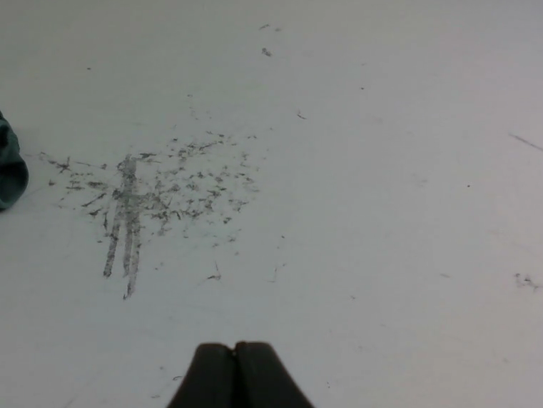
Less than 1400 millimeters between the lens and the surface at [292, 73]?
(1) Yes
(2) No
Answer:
1
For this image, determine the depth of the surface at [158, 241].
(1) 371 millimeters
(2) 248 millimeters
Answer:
1
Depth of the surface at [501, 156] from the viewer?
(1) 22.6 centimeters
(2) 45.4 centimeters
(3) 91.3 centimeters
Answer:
2
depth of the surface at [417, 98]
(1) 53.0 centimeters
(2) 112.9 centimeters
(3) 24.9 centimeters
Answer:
1
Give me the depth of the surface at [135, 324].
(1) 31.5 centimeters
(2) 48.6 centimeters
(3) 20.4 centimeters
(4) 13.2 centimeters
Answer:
1
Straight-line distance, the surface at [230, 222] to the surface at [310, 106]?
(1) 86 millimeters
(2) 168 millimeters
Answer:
2
